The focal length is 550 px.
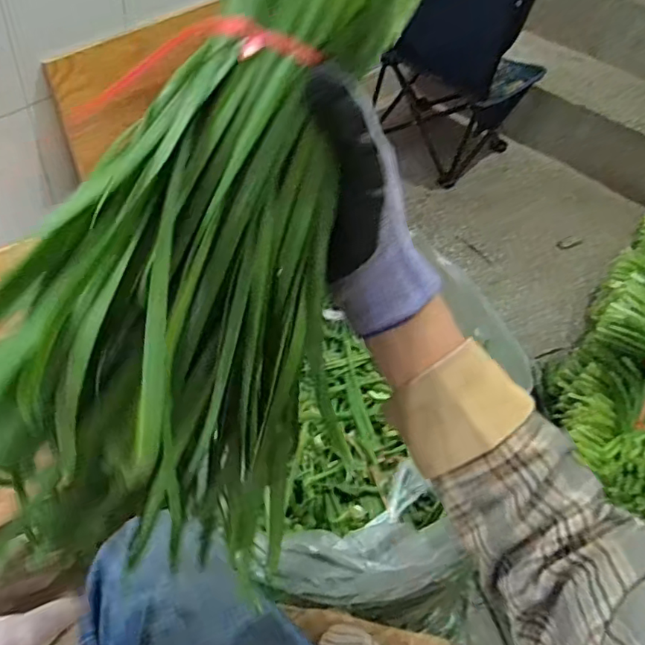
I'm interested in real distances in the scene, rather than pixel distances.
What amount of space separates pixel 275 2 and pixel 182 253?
0.126 m

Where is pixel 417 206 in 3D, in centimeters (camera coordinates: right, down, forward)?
(23.9, -30.6, 147.2)

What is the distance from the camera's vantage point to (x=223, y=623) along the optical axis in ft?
1.568

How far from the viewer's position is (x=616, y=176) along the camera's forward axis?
1.609 metres

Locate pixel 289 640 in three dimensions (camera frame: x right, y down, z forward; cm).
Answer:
(-3.2, 27.9, 49.6)

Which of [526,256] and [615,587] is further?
[526,256]

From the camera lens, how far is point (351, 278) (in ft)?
1.080

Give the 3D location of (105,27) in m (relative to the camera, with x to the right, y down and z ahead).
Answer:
(-0.343, -0.467, 0.819)

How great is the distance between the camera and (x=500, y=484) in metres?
0.328

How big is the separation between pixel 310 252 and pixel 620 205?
153.1 centimetres

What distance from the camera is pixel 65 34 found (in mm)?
785

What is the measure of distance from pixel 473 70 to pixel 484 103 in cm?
9.0

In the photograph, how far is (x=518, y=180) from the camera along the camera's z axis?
1.569m

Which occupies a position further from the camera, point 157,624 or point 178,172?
point 157,624

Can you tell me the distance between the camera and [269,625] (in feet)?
1.604

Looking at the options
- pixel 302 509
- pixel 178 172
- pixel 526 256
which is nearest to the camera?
pixel 178 172

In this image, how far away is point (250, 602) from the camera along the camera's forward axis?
1.639 ft

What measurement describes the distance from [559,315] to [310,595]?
96.4cm

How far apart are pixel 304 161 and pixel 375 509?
514 mm

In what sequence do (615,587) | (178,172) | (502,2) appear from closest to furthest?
1. (178,172)
2. (615,587)
3. (502,2)

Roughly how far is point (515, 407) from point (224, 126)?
22.1 cm

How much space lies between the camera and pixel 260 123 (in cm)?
26.0

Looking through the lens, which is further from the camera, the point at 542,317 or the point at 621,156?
the point at 621,156
